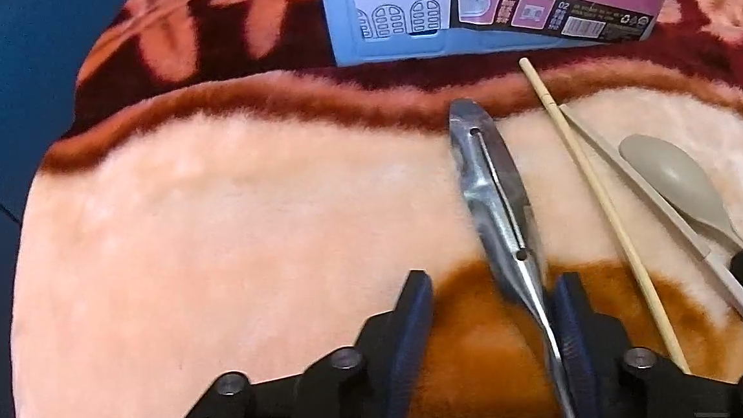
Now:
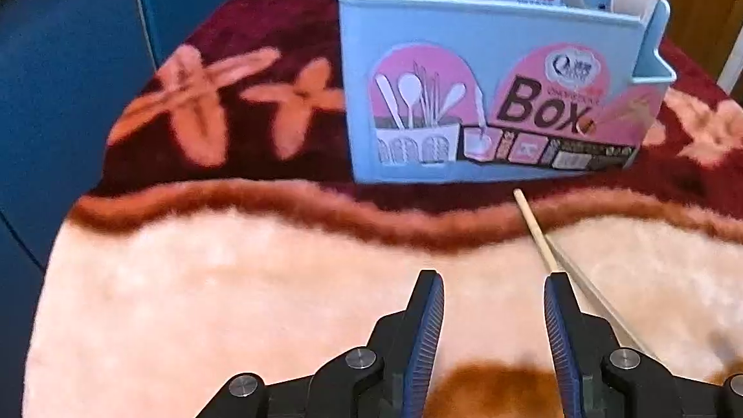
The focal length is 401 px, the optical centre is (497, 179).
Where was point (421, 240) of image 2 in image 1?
[414, 118]
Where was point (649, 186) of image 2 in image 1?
[671, 59]
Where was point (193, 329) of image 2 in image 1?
[159, 255]
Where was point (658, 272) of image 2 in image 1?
[691, 150]
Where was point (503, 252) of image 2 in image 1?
[510, 126]
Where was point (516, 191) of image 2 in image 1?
[523, 60]
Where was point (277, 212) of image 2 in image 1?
[247, 108]
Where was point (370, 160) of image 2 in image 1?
[351, 38]
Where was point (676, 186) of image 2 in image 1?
[699, 60]
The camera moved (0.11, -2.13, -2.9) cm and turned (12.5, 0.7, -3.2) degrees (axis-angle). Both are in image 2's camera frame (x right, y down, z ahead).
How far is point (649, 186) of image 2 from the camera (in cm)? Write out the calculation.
Match in image 1: (671, 59)
Lens distortion: too large to triangulate
Estimated depth ≈ 24.6 cm
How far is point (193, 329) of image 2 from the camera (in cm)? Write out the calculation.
Match in image 1: (159, 255)
Lens distortion: too large to triangulate
Estimated depth ≈ 13.0 cm
